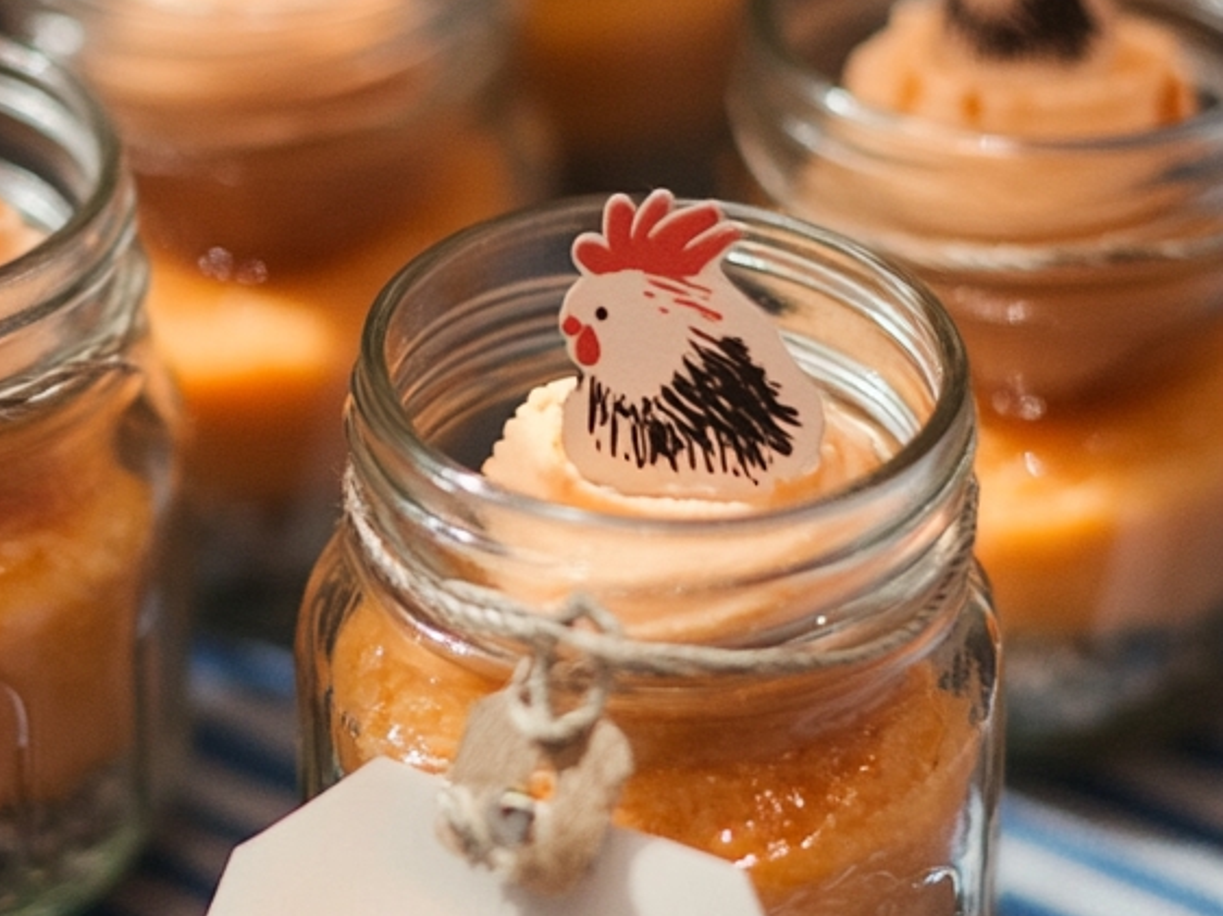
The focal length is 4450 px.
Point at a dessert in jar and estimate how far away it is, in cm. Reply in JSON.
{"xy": [693, 597], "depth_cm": 42.7}
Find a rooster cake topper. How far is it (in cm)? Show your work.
Position in the image: (680, 362)
Opposite edges: (612, 199), (738, 499)
Apparent span = √((738 − 612)² + (499 − 199)²) = 325 px
Real span ≈ 3.2 cm
Depth = focal length × real span ÷ apparent span = 4450 × 3.2 ÷ 325 = 43.8 cm
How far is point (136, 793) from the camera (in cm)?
50.4
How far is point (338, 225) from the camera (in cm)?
54.3
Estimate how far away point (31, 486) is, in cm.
48.2
